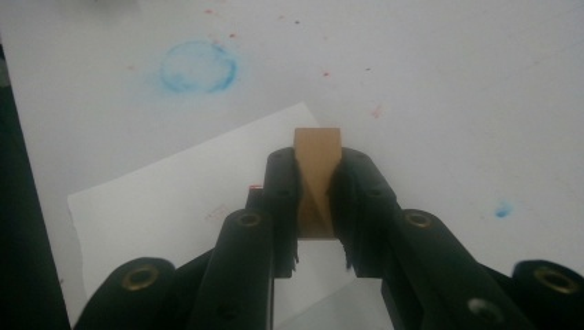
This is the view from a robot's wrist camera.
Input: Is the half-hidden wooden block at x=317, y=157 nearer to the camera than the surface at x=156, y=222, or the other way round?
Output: Going with the half-hidden wooden block at x=317, y=157.
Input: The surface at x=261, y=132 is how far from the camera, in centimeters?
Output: I'd say 18.1 cm.
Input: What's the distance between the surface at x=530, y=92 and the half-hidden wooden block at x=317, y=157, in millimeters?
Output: 205 mm
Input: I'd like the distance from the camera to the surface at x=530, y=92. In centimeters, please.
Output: Roughly 21.7 cm from the viewpoint.
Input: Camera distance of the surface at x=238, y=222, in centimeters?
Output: Somewhere near 7.3 cm.
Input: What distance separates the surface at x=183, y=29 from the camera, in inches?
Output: Around 8.2 in.
